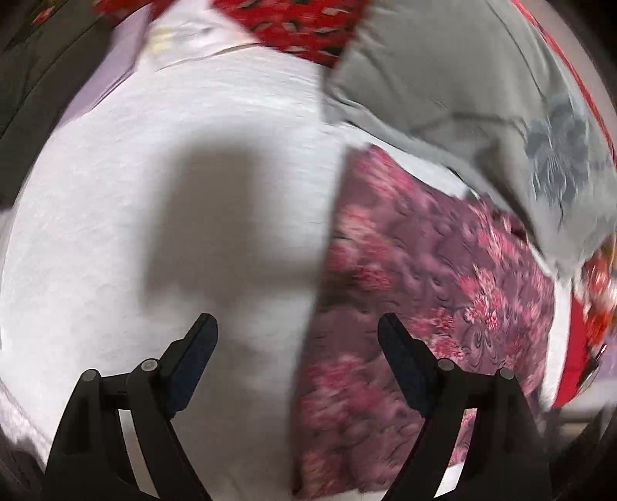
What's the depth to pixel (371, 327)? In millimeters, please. approximately 154 mm
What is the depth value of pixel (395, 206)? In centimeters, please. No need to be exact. approximately 18 cm
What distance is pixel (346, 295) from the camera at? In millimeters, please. approximately 157 mm
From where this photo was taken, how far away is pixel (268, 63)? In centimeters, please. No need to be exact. approximately 25 cm
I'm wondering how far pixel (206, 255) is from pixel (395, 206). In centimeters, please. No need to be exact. approximately 15 cm
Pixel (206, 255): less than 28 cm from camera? yes
